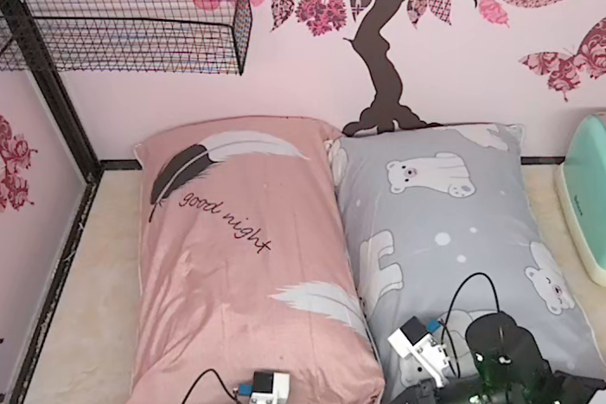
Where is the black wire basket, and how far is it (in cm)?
(121, 10), 97.8 cm
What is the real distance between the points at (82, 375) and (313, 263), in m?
0.401
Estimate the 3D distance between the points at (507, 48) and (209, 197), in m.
0.573
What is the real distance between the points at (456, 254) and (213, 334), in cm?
35.3
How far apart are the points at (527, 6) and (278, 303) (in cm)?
64.0
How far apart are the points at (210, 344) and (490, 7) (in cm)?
70.0
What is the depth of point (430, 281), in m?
0.890
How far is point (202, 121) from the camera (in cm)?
119.6
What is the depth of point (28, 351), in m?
1.032
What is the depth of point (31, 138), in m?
1.064
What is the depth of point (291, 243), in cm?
92.7
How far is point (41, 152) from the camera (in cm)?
109.7
